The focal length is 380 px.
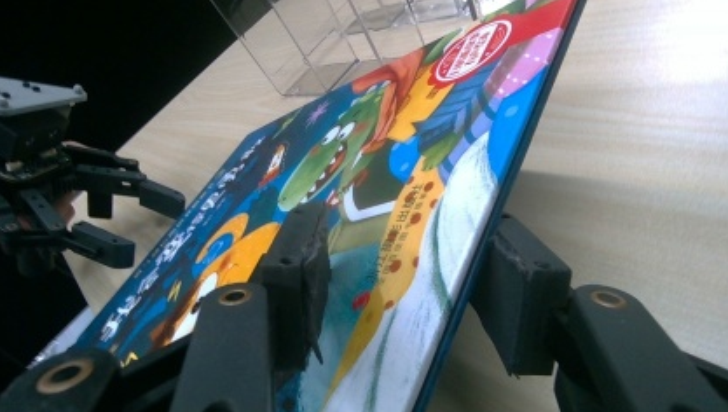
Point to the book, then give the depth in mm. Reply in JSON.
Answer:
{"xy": [369, 171], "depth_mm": 137}

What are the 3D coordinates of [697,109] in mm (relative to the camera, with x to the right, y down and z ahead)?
(145, -42, 165)

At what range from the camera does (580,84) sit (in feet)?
0.68

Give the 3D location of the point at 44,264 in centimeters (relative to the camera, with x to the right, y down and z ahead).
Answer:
(-23.5, 4.3, 27.6)

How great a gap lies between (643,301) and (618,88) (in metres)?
0.12

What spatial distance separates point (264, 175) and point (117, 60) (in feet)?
4.24

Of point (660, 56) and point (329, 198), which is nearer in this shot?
point (329, 198)

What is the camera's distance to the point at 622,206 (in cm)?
15.3

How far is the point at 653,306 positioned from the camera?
0.13 m

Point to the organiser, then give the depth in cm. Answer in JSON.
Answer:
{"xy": [343, 41], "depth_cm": 39.4}

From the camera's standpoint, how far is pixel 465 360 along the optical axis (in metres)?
0.14

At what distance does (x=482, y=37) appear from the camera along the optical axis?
0.15 m

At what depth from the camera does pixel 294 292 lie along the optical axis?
0.07 meters

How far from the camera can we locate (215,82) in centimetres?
54.4

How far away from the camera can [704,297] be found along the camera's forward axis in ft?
0.40

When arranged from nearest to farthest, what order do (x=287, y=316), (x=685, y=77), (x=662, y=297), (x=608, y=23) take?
(x=287, y=316) → (x=662, y=297) → (x=685, y=77) → (x=608, y=23)

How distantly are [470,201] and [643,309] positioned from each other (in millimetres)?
36

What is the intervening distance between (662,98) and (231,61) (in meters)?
0.55

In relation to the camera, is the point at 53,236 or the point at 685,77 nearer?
the point at 685,77
